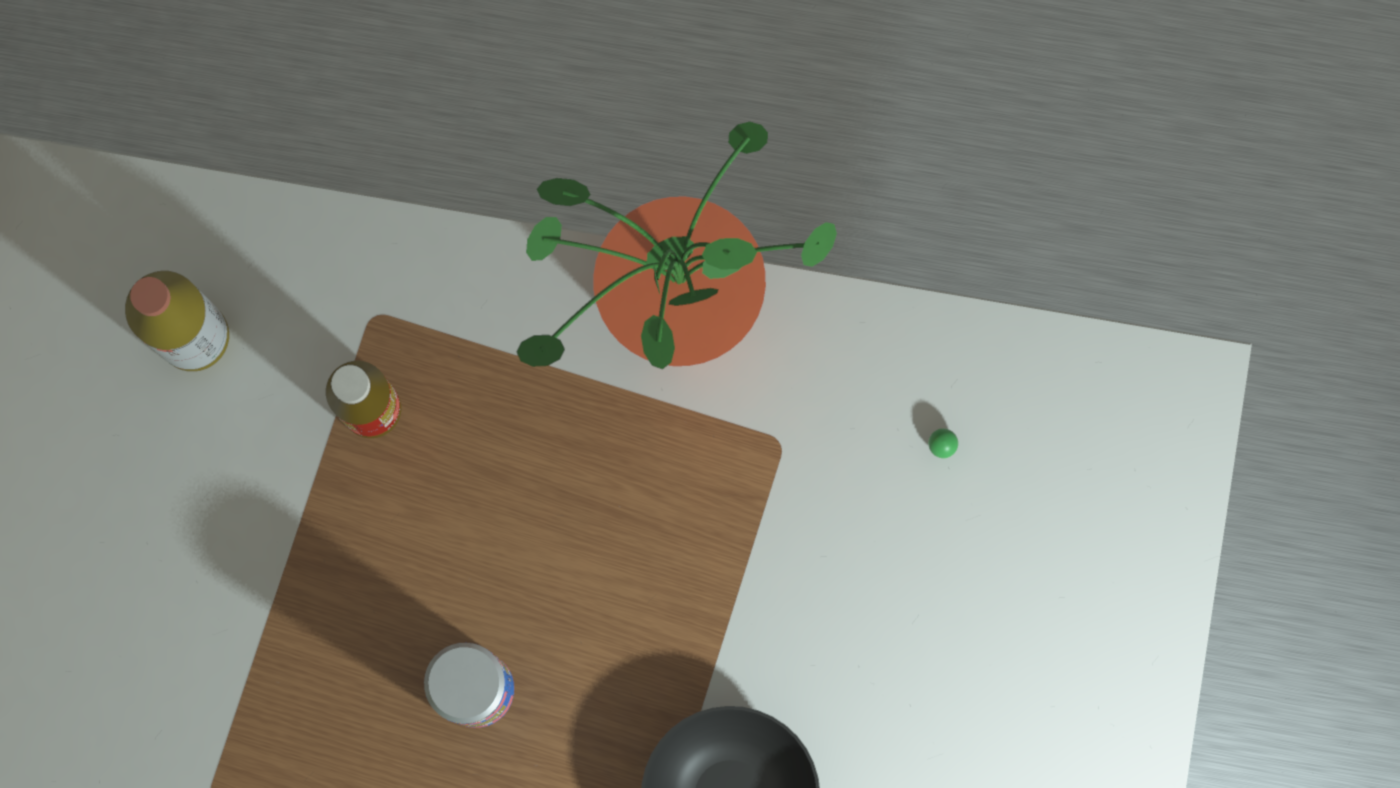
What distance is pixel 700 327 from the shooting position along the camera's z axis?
2471 millimetres

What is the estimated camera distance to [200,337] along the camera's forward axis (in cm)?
249.6

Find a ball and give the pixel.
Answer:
(943, 443)

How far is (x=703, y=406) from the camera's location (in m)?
2.593

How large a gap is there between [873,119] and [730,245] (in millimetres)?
1200

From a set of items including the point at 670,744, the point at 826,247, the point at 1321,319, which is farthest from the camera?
the point at 1321,319

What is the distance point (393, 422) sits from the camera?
2.572 metres

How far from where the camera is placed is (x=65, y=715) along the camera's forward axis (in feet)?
8.395

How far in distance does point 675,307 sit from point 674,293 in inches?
0.47

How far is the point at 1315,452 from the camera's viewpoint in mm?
3338

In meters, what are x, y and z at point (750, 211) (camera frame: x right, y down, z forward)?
(0.057, -0.208, 3.383)

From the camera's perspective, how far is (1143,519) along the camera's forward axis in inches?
101.39

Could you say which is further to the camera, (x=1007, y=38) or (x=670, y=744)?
(x=1007, y=38)

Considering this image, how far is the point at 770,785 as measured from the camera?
2540mm

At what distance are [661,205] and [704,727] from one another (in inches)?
17.48

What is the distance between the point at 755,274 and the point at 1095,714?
481 millimetres

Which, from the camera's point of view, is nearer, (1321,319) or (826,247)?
(826,247)

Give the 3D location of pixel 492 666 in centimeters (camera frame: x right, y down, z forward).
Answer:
(-17.0, 22.4, 244.0)
